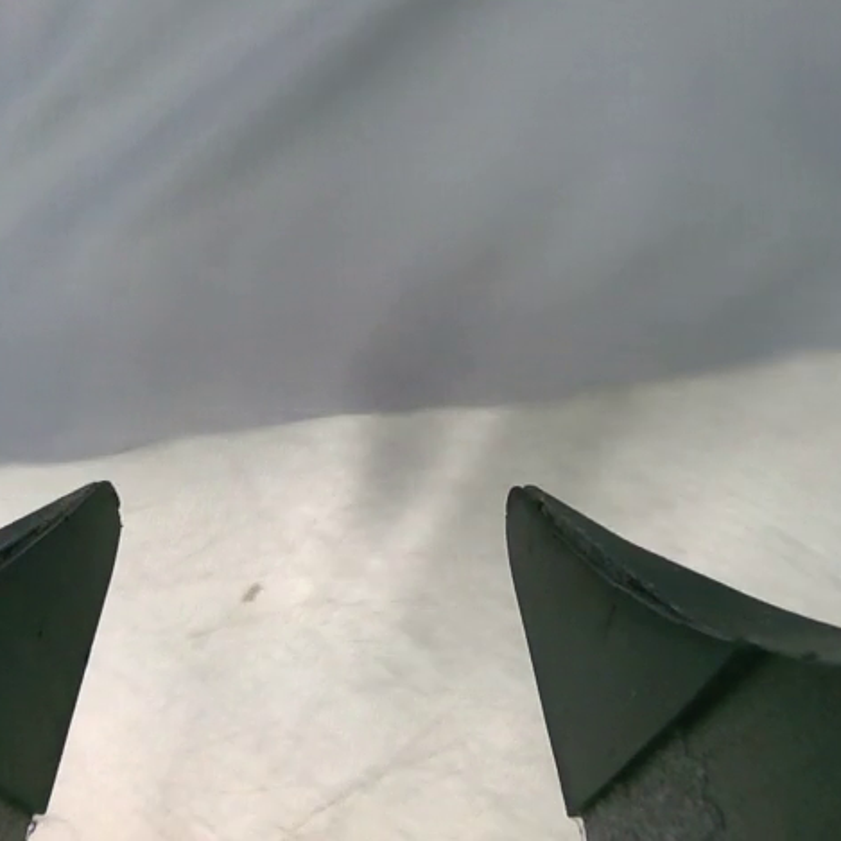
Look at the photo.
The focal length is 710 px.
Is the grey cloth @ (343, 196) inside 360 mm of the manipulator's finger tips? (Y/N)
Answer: Y
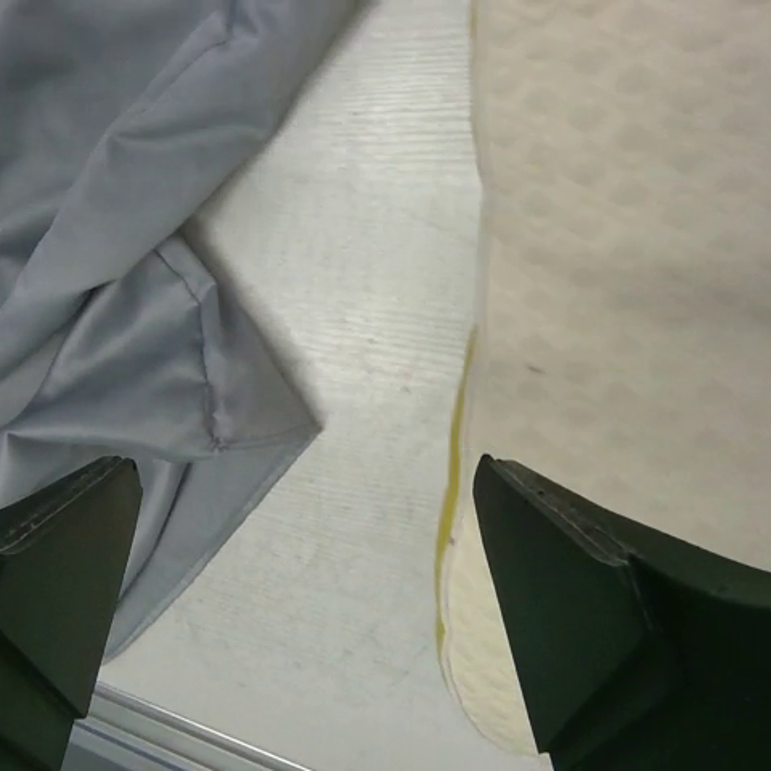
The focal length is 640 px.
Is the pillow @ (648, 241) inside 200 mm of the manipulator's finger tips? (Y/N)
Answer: Y
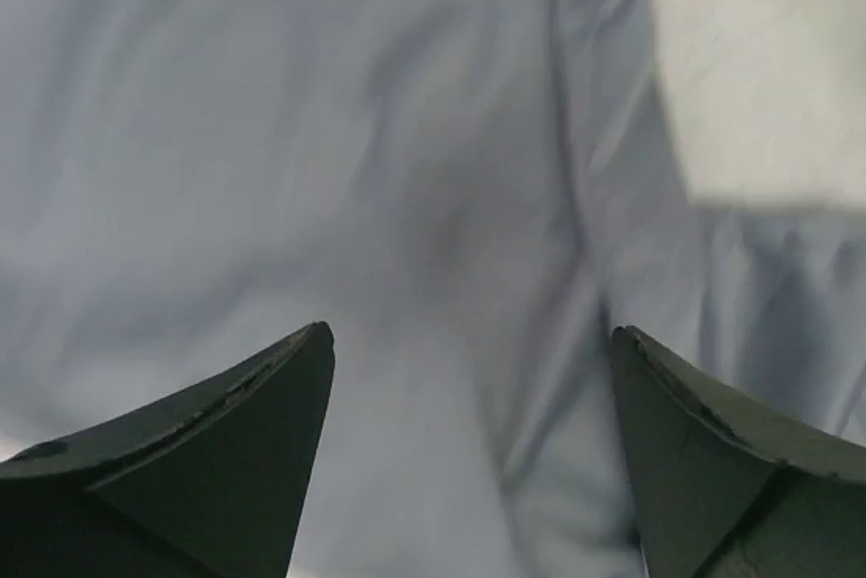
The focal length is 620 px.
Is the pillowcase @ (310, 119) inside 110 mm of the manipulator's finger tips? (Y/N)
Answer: N
